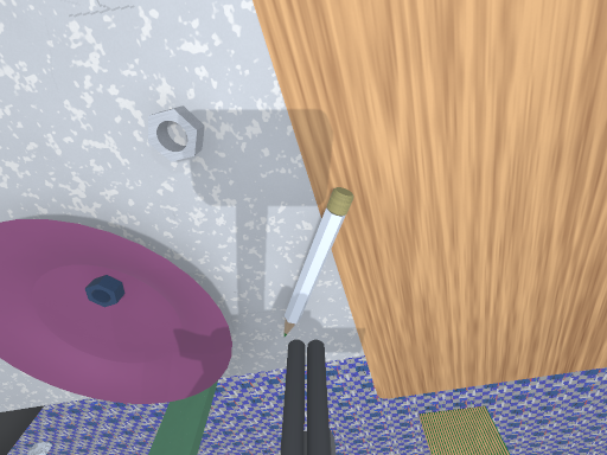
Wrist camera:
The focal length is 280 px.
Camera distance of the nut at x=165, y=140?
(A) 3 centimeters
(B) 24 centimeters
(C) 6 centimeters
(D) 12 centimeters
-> (D) 12 centimeters
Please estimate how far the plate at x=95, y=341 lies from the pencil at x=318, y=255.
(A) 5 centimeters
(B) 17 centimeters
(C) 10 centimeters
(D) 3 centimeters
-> (B) 17 centimeters
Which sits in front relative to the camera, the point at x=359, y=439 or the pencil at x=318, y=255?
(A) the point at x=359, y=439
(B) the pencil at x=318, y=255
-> (B) the pencil at x=318, y=255
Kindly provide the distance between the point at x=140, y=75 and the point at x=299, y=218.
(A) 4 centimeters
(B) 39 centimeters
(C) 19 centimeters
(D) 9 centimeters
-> (D) 9 centimeters
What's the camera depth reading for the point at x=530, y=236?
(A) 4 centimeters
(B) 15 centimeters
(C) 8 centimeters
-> (B) 15 centimeters
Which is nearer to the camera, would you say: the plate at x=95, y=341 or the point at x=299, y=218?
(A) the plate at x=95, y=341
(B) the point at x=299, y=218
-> (B) the point at x=299, y=218
